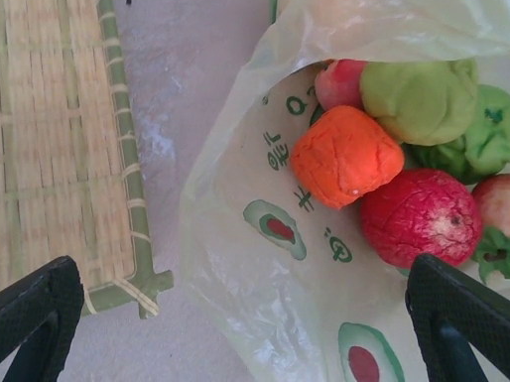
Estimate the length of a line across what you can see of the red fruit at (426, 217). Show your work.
Physical span ≈ 6.3 cm
Edges: (362, 221), (478, 214)
Apparent span = √((478 − 362)² + (221 − 214)²) = 116 px
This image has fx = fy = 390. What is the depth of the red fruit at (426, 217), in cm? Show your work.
Depth = focal length × physical span / apparent span = 390 × 6.3 / 116 = 21.2 cm
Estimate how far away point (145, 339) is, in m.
0.19
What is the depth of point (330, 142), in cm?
22.2
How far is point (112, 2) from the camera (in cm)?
23.3
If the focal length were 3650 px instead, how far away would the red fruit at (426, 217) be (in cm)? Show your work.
Depth = focal length × physical span / apparent span = 3650 × 6.3 / 116 = 198.2 cm
